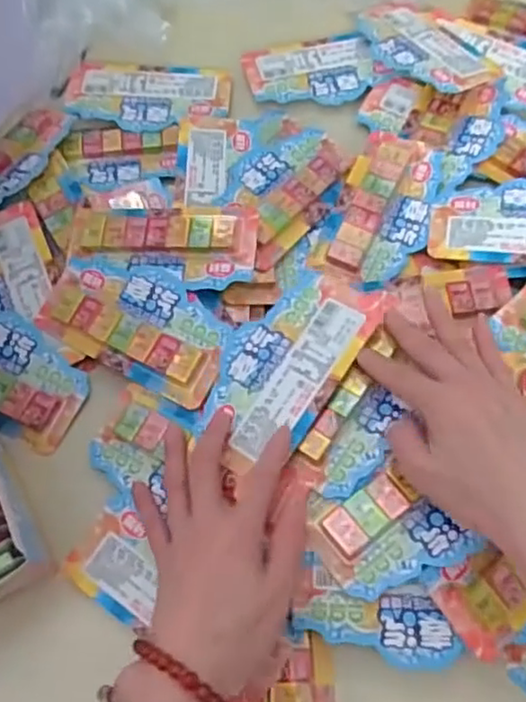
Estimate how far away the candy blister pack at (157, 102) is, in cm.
57.3
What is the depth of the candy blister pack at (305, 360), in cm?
43.1
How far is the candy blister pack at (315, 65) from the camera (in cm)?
58.3
